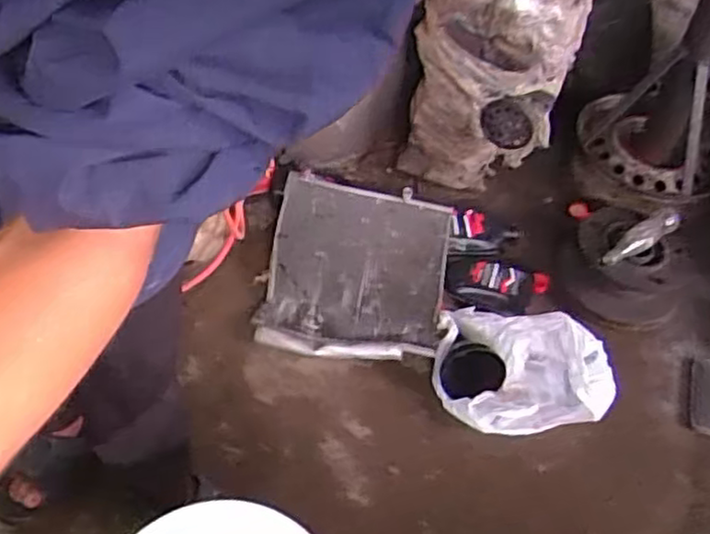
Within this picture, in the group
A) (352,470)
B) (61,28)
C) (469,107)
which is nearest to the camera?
(61,28)

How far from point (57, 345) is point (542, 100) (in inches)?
47.06

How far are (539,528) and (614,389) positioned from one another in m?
0.309

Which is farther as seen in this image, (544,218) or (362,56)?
(544,218)

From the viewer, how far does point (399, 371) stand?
1.358m

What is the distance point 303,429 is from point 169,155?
1.110 m

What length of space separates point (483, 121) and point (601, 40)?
379 mm

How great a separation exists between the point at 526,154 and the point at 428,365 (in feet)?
1.583

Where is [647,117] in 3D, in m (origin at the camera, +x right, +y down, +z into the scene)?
(0.575, -0.294, 1.408)

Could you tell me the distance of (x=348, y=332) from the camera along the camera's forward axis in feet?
4.698

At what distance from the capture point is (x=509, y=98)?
4.538 ft

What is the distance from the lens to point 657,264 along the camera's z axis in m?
1.309

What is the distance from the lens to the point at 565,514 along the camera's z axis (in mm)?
1307

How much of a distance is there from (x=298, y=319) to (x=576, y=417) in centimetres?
55.4

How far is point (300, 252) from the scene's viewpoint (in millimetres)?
1503

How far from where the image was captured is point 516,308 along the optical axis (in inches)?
54.47

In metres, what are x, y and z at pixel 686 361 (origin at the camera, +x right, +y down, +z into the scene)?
(0.586, 0.167, 1.266)

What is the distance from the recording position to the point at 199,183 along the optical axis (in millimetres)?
290

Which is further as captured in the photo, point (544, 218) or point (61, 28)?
point (544, 218)

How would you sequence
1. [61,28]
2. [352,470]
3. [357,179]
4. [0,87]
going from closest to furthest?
1. [61,28]
2. [0,87]
3. [352,470]
4. [357,179]

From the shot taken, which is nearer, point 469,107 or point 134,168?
point 134,168

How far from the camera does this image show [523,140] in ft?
4.539

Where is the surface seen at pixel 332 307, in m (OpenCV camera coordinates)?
(-0.046, 0.083, 1.449)
